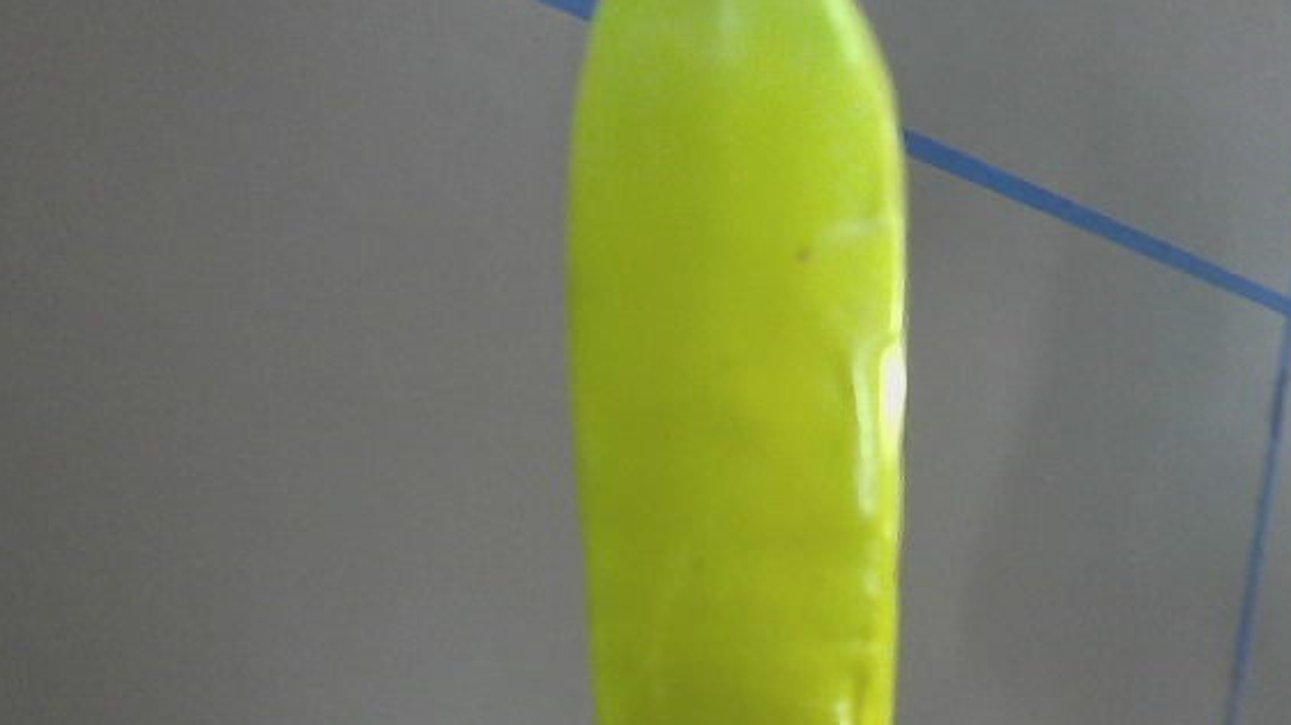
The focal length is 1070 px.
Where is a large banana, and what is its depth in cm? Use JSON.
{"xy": [735, 187], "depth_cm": 11.9}
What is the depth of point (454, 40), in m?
0.325
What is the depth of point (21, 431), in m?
0.280
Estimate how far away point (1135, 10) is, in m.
0.475
